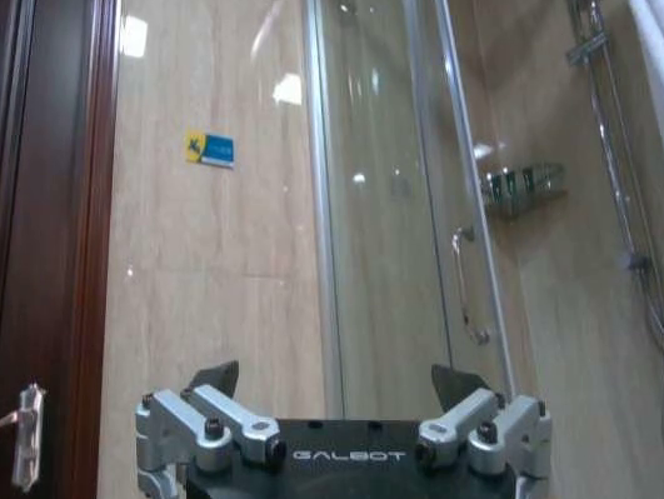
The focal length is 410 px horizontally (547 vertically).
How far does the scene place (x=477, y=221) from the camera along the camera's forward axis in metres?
0.726

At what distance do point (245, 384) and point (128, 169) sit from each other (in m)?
0.443

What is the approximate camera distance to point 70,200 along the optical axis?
0.877 m

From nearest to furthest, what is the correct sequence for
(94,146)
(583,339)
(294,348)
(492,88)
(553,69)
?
(94,146) → (294,348) → (583,339) → (553,69) → (492,88)

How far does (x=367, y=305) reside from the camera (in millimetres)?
958

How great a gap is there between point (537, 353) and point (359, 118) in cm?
88.3

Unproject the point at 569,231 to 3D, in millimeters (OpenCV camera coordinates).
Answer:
(779, -44, 1361)

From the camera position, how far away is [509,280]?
145.3 centimetres

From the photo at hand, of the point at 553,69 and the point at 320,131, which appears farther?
the point at 553,69

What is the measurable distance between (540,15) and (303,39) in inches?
35.80

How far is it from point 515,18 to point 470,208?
1141 mm

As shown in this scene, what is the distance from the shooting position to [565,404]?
1.324 metres

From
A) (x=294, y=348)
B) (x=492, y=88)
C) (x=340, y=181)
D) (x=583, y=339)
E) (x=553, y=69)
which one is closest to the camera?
(x=294, y=348)

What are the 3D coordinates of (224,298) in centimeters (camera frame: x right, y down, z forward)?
(-24.6, 8.3, 92.6)

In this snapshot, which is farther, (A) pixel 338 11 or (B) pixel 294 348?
(A) pixel 338 11

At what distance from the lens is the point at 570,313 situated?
1.335 m

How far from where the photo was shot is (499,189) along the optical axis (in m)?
1.459

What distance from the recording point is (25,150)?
2.825 ft

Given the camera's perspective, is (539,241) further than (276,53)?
Yes

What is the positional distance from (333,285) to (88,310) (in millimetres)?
549

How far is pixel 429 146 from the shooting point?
31.77 inches

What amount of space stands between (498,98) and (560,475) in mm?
1032

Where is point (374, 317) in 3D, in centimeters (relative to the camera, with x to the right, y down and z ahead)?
(9.6, 11.3, 92.6)
